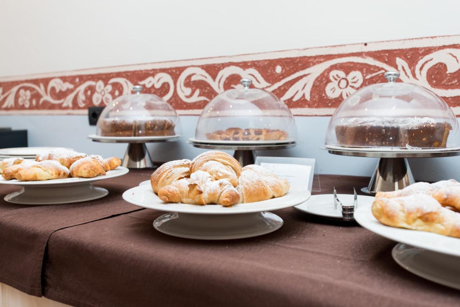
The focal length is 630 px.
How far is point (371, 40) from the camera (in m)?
1.733
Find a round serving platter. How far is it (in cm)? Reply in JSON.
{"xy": [215, 215], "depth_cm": 105.1}
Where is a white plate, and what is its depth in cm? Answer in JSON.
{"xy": [159, 204], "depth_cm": 103.5}
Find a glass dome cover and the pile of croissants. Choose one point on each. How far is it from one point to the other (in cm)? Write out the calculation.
Glass dome cover: at (246, 117), depth ≈ 175.1 cm
Pile of croissants: at (215, 181), depth ≈ 107.1 cm
Gap in the image plane ≈ 16.2 cm
Depth gap = 175.1 − 107.1 = 68.0 cm
Distance = √(gap in the image plane² + depth gap²) = √(16.2² + 68.0²) = 69.9 cm
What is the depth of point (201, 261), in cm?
94.7
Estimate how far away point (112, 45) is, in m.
2.411
